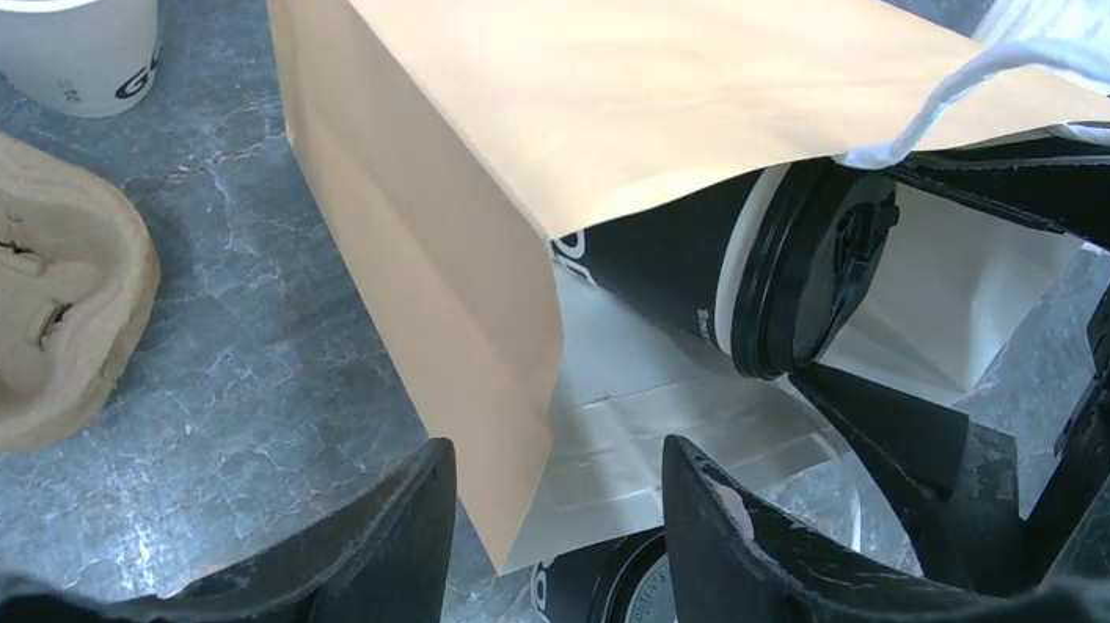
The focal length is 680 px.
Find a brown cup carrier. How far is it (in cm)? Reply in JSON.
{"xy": [24, 273], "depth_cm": 26.4}
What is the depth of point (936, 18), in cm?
58.1
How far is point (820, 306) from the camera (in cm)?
23.6
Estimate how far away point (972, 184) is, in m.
0.177
